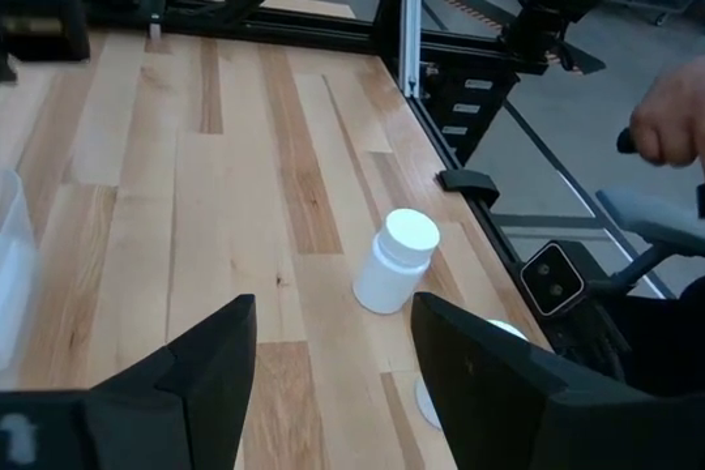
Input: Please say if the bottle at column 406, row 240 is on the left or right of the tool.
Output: right
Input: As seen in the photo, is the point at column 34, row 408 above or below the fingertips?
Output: below
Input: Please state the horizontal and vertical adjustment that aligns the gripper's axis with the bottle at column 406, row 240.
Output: right by 54 mm, down by 34 mm
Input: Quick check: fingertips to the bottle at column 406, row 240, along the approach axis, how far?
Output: approx. 146 mm
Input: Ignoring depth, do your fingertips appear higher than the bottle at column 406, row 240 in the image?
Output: no
